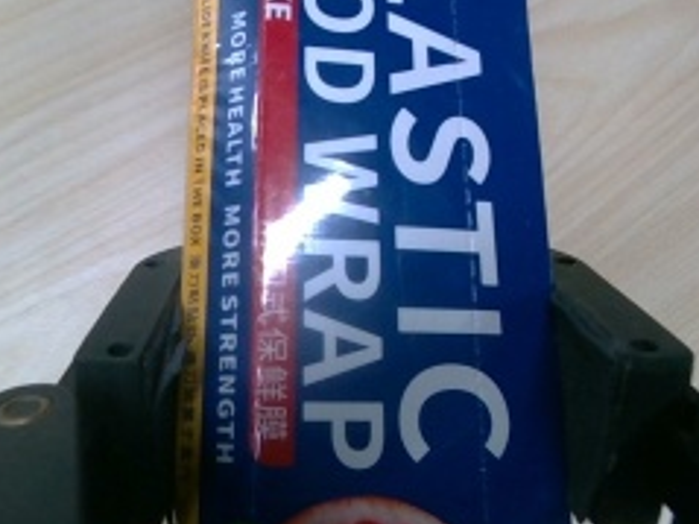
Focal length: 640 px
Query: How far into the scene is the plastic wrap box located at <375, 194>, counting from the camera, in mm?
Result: 90 millimetres.
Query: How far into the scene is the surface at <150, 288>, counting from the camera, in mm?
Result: 85 millimetres.
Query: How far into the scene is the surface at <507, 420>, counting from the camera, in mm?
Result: 86 millimetres.
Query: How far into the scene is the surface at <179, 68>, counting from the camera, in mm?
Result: 189 millimetres.
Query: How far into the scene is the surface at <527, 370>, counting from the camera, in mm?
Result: 89 millimetres.
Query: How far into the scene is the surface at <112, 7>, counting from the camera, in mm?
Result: 188 millimetres.
